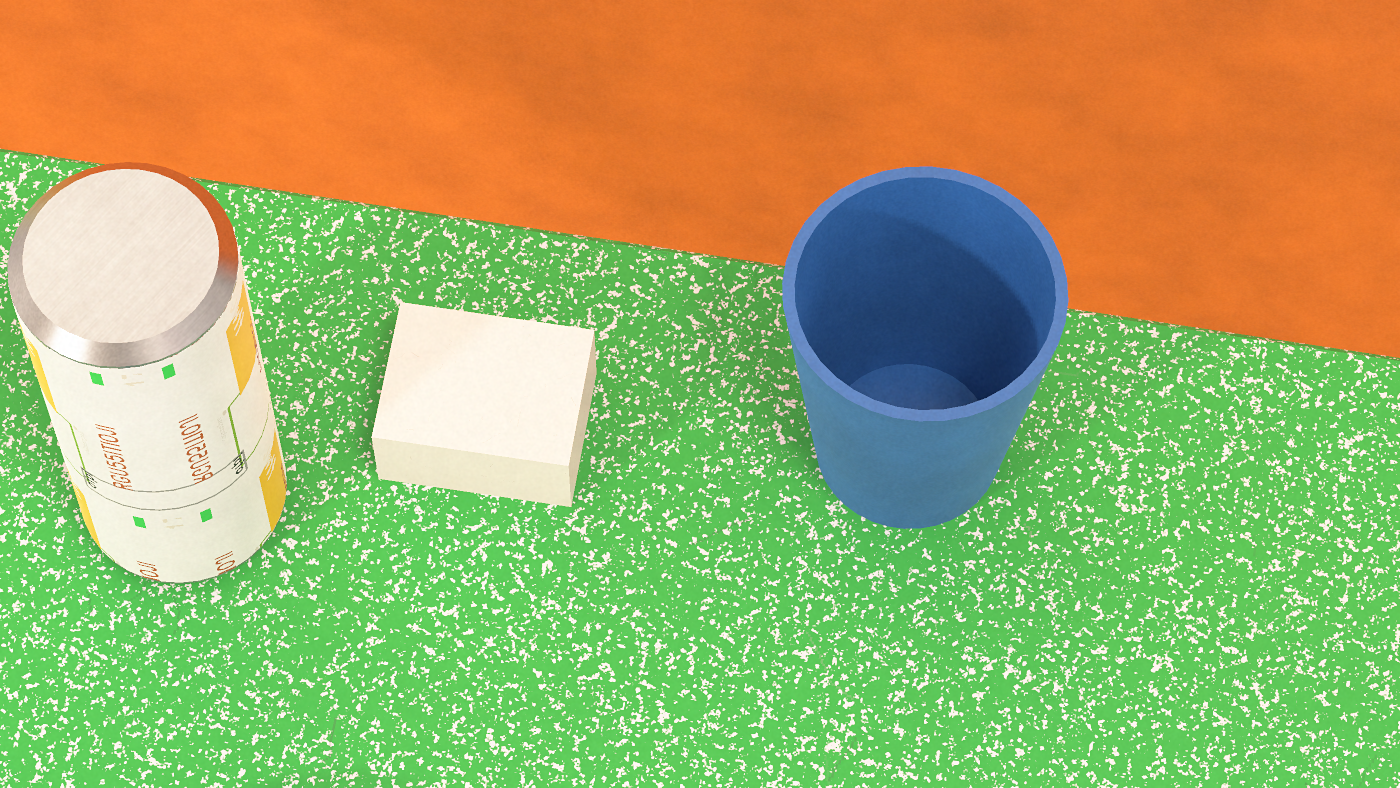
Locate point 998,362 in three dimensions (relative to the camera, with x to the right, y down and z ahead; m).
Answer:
(0.076, -0.008, 1.052)

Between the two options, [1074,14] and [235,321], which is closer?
[235,321]

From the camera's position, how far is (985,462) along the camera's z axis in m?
1.03

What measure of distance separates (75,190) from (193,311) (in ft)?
0.14

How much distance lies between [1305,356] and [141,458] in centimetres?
31.0

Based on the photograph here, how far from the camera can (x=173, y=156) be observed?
5.082 ft

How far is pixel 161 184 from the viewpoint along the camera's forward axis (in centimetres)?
95.3

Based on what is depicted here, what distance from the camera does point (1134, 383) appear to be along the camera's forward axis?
1081 millimetres

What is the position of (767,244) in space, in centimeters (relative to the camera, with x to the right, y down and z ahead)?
(2.5, -5.5, 153.3)

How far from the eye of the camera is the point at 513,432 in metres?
1.05

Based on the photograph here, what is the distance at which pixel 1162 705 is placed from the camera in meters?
1.04

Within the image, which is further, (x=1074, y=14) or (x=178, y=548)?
(x=1074, y=14)

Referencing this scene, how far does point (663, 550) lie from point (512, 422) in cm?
5.2

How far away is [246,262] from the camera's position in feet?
3.59

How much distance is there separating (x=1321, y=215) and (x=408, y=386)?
49.2 centimetres

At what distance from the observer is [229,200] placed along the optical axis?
1.10 m
